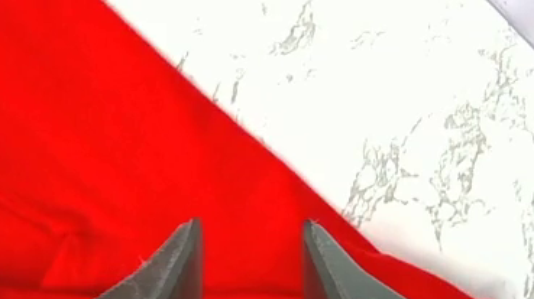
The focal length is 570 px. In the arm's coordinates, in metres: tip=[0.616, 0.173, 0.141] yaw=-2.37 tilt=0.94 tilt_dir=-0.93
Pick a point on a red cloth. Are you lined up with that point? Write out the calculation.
Red cloth: at (2, 148)
Going straight down, the gripper lands at: (208, 221)
Error right in the picture ≈ -0.093 m
Error up in the picture ≈ 0.033 m
Picture right, in the arm's axes = (cos(yaw), sin(yaw)) = (cos(-2.37), sin(-2.37)) = (-0.717, -0.697)
Picture up, in the arm's axes = (-sin(yaw), cos(yaw)) = (0.697, -0.717)
Move = error right × picture right + error up × picture up = -0.093 × (-0.717, -0.697) + 0.033 × (0.697, -0.717) = (0.090, 0.041) m
New position = tip + move = (0.616, 0.173) + (0.090, 0.041) = (0.706, 0.214) m
Distance to move = √(0.090² + 0.041²) = 0.099 m
Lined up (within 0.02 m)? 0.099 ≥ 0.02, so no
